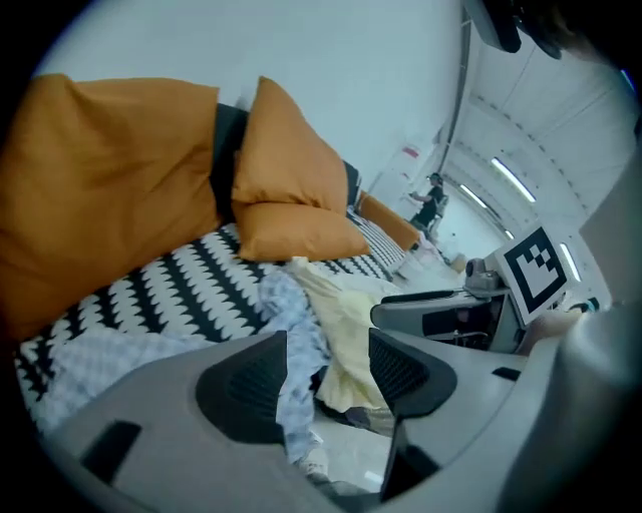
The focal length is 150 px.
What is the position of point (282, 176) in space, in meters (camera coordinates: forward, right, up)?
(0.307, -0.093, 0.180)

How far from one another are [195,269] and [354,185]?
105.3 centimetres

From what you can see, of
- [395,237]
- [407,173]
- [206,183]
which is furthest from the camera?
[407,173]

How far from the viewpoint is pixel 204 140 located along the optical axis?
22.2 centimetres

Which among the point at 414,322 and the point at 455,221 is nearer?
the point at 414,322

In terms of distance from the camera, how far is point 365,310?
24.3 cm

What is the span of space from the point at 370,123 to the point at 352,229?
2.881 feet

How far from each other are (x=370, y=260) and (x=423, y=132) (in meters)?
1.994

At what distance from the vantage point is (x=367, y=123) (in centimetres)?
75.3

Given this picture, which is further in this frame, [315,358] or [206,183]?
[206,183]

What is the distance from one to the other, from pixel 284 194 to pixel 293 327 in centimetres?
27.5

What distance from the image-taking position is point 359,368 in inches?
7.64

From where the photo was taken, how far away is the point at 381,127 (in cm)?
85.8

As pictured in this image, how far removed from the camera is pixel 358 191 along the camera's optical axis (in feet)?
3.500

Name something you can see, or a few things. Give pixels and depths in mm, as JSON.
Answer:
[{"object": "blue garment", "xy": [287, 300], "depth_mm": 220}]

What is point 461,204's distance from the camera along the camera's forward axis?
361.6 centimetres

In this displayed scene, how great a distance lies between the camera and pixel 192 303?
0.606 ft

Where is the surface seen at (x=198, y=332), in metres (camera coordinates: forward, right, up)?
(0.163, -0.176, -0.104)
